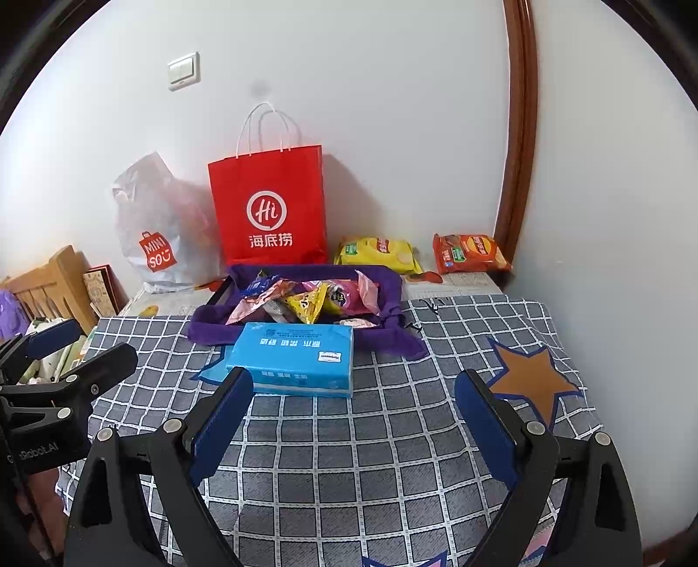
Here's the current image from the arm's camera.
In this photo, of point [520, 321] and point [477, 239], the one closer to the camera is point [520, 321].
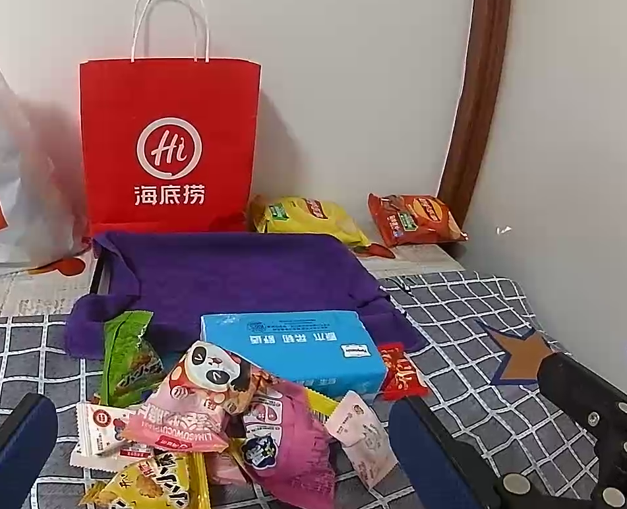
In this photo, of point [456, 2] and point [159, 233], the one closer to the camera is point [159, 233].
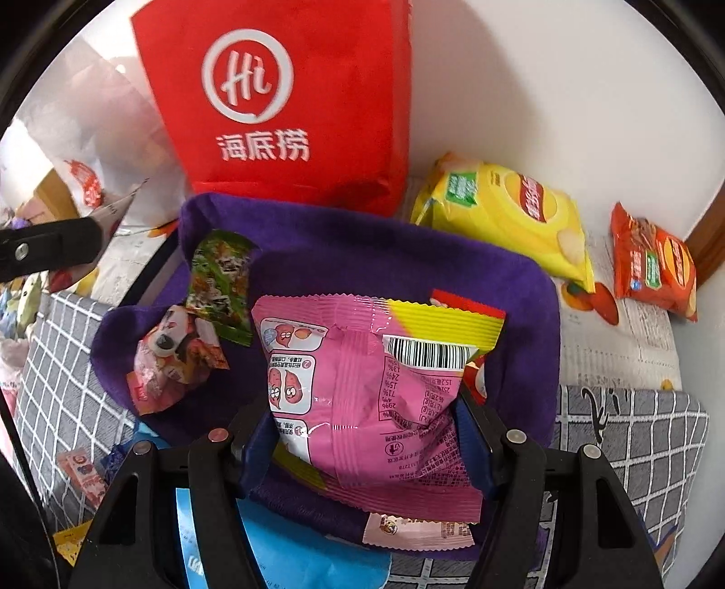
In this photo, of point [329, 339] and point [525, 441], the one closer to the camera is point [525, 441].
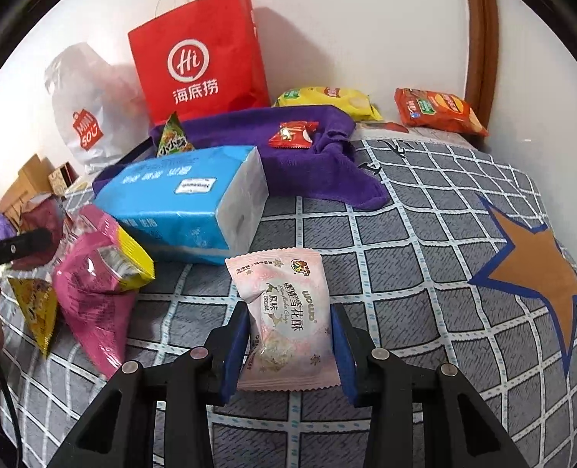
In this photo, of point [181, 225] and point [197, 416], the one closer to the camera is point [197, 416].
